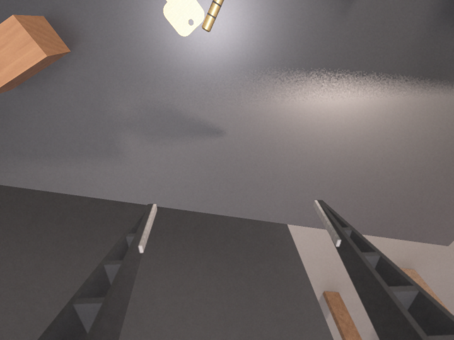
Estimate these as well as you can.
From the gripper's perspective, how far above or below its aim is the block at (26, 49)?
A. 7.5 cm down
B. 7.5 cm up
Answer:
B.
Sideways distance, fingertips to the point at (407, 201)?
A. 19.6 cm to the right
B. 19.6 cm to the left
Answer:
A.
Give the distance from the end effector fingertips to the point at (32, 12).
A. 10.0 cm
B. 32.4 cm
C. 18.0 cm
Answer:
C.
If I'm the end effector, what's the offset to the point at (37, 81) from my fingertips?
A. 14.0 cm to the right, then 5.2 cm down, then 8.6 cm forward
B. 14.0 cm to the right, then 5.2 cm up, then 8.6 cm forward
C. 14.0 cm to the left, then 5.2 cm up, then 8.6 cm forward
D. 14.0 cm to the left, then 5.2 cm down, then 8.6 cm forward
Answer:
C.
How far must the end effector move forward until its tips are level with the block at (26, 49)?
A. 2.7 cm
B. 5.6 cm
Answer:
B.
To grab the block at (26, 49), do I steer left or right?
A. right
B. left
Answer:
B.
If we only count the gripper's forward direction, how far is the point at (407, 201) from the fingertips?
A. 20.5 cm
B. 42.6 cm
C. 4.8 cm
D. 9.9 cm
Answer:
D.
